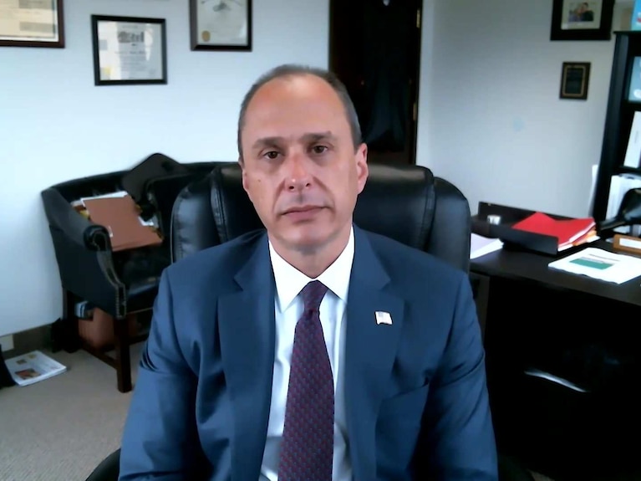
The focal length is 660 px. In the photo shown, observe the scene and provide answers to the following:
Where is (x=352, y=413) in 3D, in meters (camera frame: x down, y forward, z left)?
(0.30, 1.14, -0.05)

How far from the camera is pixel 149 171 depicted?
3394mm

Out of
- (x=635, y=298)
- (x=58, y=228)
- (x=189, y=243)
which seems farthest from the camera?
(x=58, y=228)

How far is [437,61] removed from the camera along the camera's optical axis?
5027mm

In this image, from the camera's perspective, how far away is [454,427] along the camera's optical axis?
47.3 inches

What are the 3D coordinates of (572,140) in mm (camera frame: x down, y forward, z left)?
(-646, 4328, -1638)

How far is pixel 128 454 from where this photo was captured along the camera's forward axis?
119cm

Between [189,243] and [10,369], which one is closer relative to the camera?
[189,243]

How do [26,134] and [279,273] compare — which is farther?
[26,134]

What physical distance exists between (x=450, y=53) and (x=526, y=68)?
0.65m

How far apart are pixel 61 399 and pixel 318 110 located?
7.28 feet

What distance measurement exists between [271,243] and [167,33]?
2.63 metres

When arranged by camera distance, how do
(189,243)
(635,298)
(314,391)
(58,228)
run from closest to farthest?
(314,391), (189,243), (635,298), (58,228)

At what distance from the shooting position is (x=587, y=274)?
2003mm

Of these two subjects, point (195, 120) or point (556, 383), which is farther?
point (195, 120)

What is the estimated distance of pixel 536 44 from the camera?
4.41 m

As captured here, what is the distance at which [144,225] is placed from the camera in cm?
324

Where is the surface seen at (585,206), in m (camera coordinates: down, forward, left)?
(-0.22, 4.31, -1.71)

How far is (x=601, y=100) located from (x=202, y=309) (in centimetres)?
366

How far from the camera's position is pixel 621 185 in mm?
3666

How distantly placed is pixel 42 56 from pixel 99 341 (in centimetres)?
139

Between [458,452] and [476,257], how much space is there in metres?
1.09

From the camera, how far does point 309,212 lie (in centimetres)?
113
